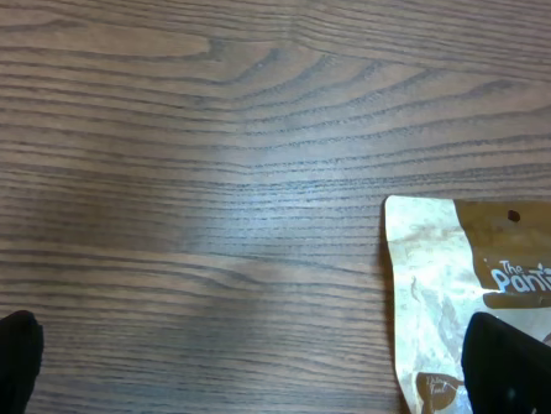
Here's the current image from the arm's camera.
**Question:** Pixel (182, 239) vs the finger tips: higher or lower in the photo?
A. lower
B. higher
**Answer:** B. higher

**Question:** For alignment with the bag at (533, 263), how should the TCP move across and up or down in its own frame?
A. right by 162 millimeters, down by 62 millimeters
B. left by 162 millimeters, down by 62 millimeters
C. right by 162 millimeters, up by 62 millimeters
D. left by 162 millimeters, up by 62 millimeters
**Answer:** A. right by 162 millimeters, down by 62 millimeters

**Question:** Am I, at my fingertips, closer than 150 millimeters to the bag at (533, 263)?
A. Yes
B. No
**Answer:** B. No

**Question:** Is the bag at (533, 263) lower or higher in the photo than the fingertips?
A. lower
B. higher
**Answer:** B. higher

